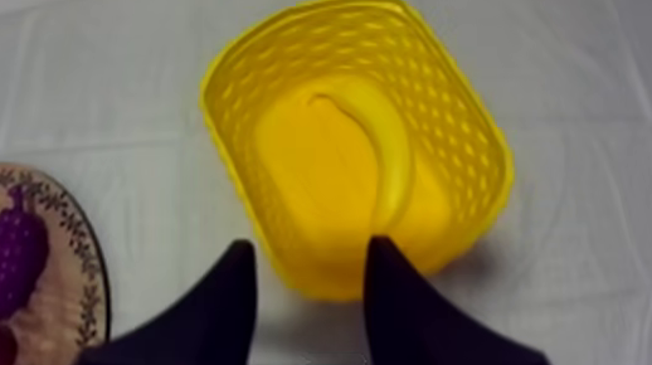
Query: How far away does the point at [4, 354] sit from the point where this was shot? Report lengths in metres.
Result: 0.368 m
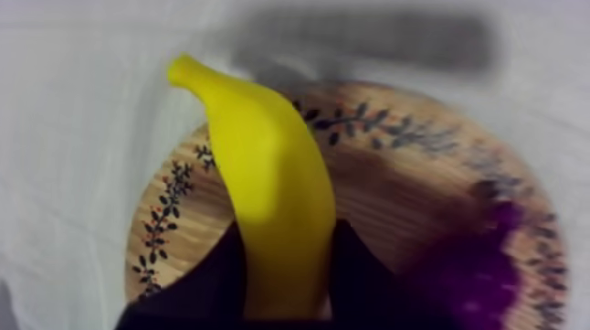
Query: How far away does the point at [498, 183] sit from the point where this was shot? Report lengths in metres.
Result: 0.167 m
